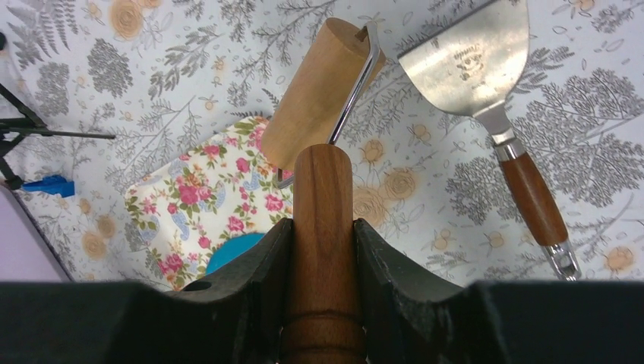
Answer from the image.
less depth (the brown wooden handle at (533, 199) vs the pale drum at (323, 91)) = the pale drum
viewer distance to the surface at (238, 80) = 320 mm
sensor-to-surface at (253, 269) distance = 87 mm
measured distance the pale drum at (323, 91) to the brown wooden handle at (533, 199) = 190 mm
